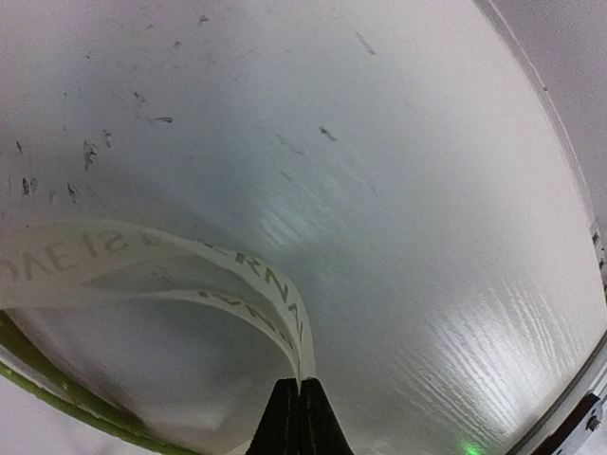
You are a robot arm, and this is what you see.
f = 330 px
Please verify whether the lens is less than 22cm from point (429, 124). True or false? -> True.
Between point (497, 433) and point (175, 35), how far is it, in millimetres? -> 251mm.
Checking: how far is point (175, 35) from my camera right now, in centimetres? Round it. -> 8cm.
